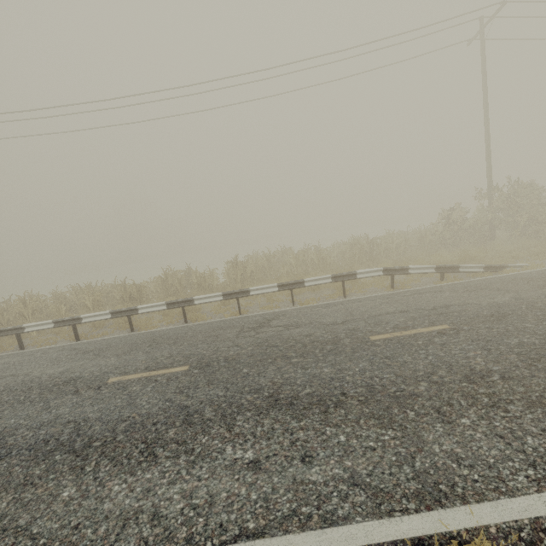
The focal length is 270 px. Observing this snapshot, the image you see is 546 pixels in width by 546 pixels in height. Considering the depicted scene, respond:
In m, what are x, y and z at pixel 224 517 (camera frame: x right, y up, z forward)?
(-0.50, -2.52, 2.81)

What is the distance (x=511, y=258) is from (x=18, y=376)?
18.2 m

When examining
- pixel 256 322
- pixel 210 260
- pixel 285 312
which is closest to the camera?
pixel 256 322

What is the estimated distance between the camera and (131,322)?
10133 millimetres

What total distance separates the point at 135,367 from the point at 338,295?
24.2ft

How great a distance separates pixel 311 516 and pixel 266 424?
1.38 metres

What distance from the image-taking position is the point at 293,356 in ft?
19.1

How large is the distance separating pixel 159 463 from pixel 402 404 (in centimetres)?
344

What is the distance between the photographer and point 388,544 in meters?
2.41

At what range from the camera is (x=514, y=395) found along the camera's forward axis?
380cm

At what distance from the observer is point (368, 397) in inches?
166

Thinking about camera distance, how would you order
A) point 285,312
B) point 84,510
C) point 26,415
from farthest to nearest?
1. point 285,312
2. point 26,415
3. point 84,510

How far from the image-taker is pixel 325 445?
3465mm

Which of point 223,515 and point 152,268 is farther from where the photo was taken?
point 152,268

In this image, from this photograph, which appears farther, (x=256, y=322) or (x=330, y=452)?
(x=256, y=322)

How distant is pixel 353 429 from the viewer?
12.0ft

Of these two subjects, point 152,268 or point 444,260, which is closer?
point 444,260

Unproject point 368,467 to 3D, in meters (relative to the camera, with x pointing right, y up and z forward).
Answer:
(1.08, -2.21, 3.10)

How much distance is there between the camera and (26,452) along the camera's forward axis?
4.16 m

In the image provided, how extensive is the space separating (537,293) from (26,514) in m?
10.9

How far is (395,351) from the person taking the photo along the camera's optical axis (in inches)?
211
